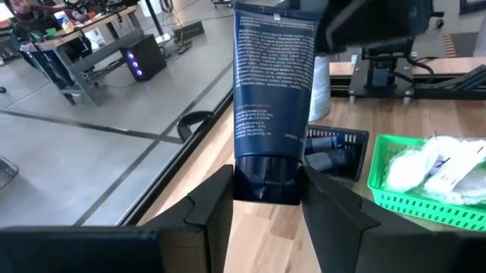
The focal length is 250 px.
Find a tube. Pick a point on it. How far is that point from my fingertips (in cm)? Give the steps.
Where the fingertips would meet: at (267, 181), depth ≈ 11.0 cm
Tube: at (271, 83), depth ≈ 10.3 cm
Ahead = object depth - fingertip depth = 10.3 - 11.0 = -0.7 cm
Right of the fingertips ≈ 0.1 cm
Down from the fingertips ≈ -4.2 cm
Distance = √(ahead² + right² + down²) = √((-0.7)² + 0.1² + (-4.2)²) = 4.3 cm
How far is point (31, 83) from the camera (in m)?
4.567
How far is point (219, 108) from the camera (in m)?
0.662
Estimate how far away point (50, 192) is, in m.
2.094
